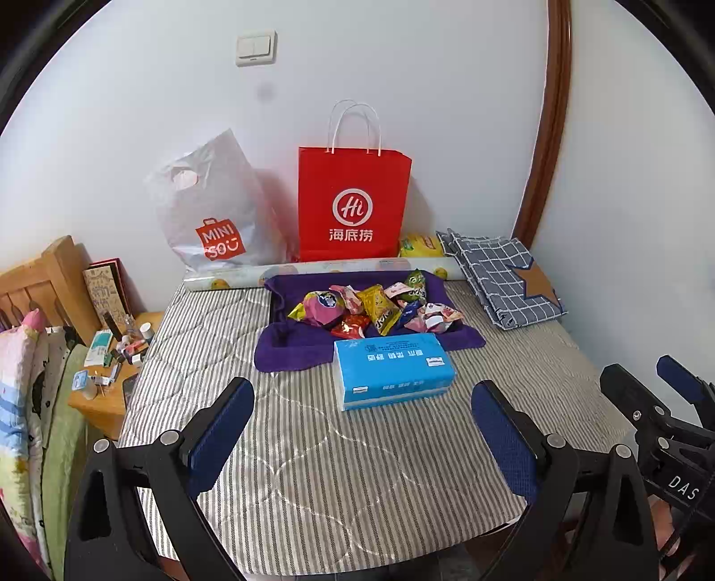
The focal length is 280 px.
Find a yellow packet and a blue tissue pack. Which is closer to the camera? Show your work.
Yellow packet: pixel (383, 311), depth ~ 46.6 cm
Blue tissue pack: pixel (380, 370), depth ~ 34.4 cm
Compare the depths: 34.4 < 46.6
Closer: blue tissue pack
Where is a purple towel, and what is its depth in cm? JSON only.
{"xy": [286, 351], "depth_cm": 38.4}
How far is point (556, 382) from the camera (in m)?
0.409
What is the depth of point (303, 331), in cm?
46.1
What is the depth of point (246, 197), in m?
0.457
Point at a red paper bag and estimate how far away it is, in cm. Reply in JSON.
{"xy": [351, 192], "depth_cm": 53.3}
